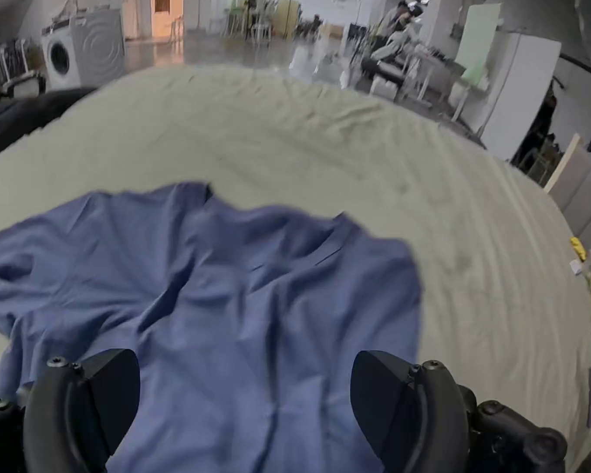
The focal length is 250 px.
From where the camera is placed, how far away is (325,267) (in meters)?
0.247

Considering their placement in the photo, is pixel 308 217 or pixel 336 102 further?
pixel 336 102

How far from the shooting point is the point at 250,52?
353.5cm

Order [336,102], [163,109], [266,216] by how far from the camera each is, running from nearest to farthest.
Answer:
[266,216] → [163,109] → [336,102]

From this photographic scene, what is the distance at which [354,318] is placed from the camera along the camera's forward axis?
0.725 ft

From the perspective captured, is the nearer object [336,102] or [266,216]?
[266,216]

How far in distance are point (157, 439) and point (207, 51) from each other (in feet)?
16.000

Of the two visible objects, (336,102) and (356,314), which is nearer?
(356,314)

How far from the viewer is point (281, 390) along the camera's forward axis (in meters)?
0.170

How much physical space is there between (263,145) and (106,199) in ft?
0.834

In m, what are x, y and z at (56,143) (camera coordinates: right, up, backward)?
(-0.457, 0.193, -0.305)

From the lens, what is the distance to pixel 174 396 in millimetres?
144

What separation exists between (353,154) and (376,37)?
14.402 ft

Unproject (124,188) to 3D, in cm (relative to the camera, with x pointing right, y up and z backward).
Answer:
(-21.7, 6.4, -26.3)

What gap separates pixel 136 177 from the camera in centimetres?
28.1

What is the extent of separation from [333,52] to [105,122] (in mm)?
5725

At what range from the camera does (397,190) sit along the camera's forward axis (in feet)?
1.276

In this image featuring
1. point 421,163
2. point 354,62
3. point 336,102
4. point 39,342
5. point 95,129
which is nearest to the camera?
point 39,342

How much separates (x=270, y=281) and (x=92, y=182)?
0.928 ft

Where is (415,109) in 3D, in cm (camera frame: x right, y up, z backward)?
(168.0, 165.8, -286.2)

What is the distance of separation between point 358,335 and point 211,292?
13.7cm

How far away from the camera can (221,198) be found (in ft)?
0.939

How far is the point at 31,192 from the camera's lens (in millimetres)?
219
